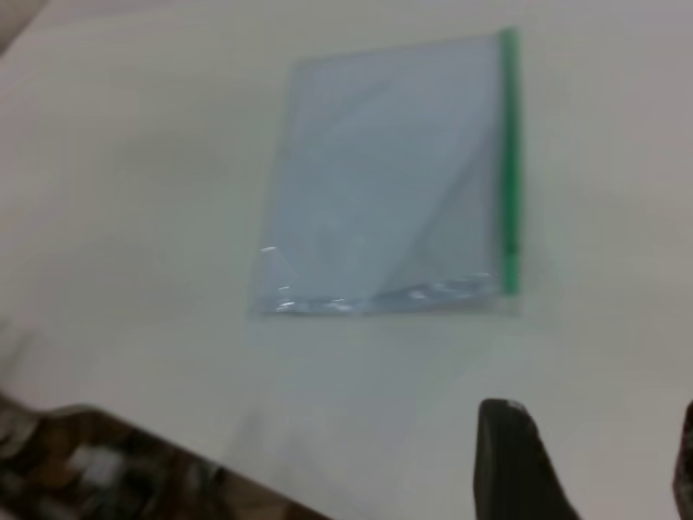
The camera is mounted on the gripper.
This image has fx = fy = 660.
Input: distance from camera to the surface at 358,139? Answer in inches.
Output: The camera is 24.7 inches from the surface at 358,139.
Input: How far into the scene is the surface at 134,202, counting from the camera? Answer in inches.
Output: Roughly 26.6 inches.
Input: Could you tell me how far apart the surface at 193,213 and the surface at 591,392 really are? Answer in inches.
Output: I'd say 15.5 inches.
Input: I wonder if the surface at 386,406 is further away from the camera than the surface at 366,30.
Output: No
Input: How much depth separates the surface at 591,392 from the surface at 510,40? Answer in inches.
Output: That's about 6.8 inches.
